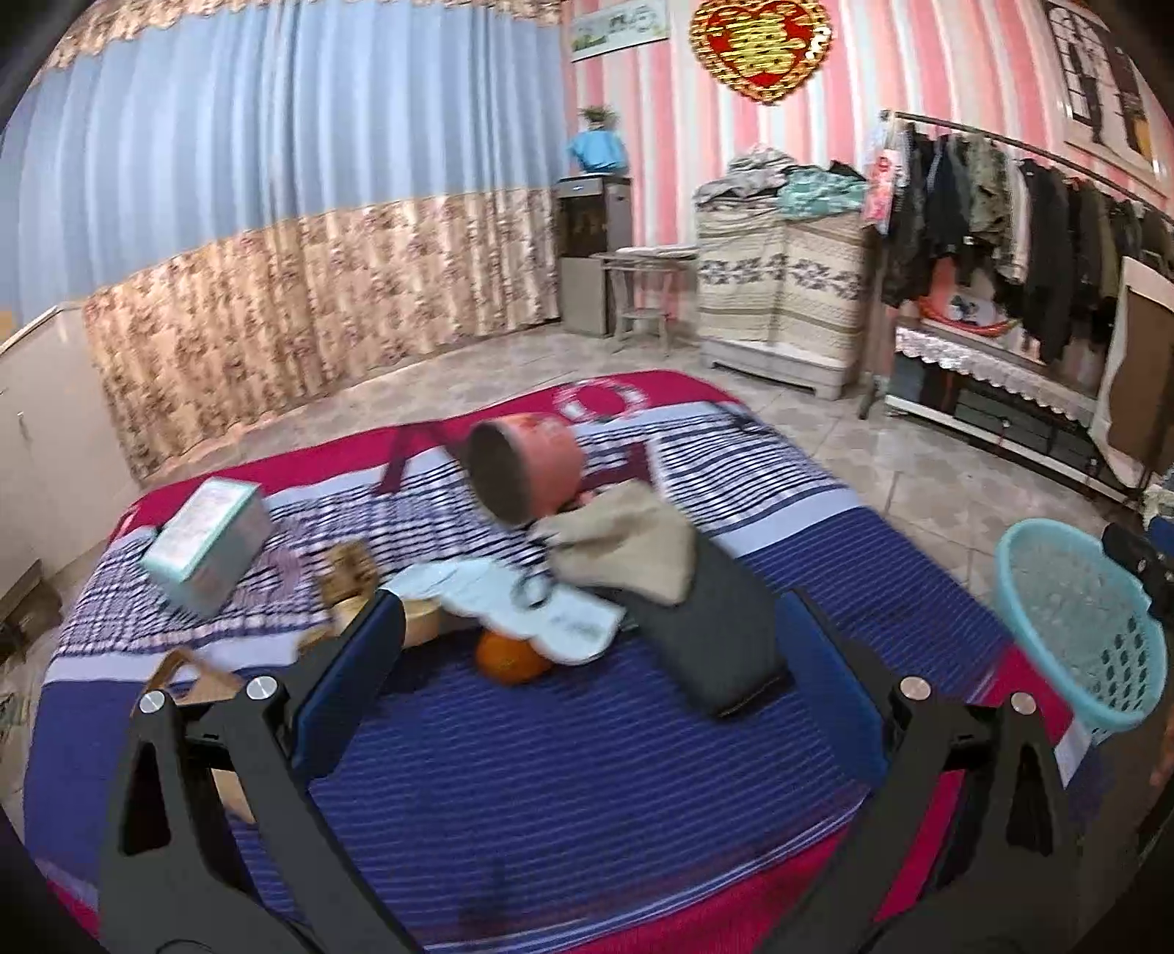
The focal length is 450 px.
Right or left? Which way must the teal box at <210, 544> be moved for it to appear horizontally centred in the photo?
right

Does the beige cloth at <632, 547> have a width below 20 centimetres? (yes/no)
yes

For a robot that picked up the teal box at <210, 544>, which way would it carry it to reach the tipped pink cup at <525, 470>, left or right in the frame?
right

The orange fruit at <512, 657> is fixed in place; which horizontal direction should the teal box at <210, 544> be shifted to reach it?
right

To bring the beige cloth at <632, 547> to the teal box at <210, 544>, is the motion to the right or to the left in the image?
left

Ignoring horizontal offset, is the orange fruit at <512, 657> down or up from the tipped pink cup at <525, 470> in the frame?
down

